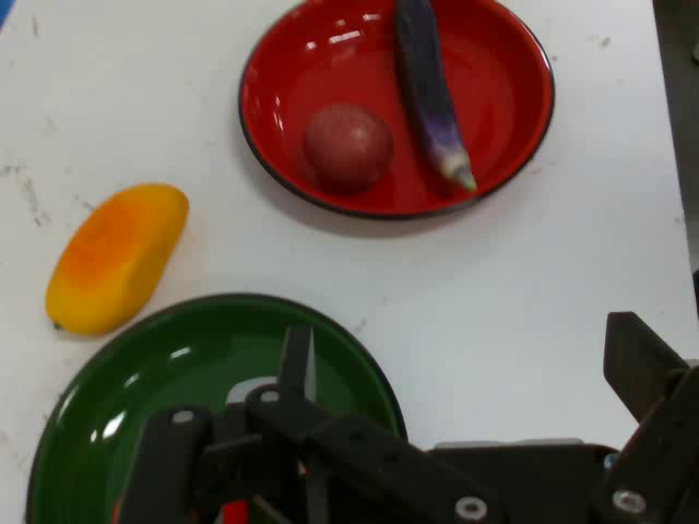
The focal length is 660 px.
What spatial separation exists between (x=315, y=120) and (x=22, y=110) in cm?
26.9

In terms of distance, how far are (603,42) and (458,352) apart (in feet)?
1.027

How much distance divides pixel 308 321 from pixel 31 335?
0.198 meters

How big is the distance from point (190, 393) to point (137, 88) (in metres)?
0.282

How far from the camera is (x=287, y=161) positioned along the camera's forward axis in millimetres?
517

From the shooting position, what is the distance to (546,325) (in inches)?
17.45

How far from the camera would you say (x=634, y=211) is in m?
0.484

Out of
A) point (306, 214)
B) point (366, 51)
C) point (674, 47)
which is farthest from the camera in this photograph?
point (674, 47)

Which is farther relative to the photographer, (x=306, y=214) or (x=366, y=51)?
(x=366, y=51)

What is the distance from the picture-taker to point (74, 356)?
17.84 inches

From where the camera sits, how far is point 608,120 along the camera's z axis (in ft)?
1.723

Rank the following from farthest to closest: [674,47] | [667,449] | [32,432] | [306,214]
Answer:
[674,47]
[306,214]
[32,432]
[667,449]

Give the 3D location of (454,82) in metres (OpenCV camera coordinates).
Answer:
(0.086, -0.147, 0.545)

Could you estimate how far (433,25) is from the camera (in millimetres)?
532

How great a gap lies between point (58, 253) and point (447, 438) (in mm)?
310

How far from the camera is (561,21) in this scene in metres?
0.579

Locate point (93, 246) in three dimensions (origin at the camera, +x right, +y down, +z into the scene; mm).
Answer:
(-171, -10, 442)

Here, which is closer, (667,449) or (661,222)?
(667,449)

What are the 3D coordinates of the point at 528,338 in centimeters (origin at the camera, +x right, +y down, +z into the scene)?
(11.8, 5.2, 44.0)

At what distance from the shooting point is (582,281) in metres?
0.458

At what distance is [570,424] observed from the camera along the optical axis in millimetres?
411

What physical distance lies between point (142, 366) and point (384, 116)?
0.876ft

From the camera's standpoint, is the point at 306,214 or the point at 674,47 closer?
the point at 306,214
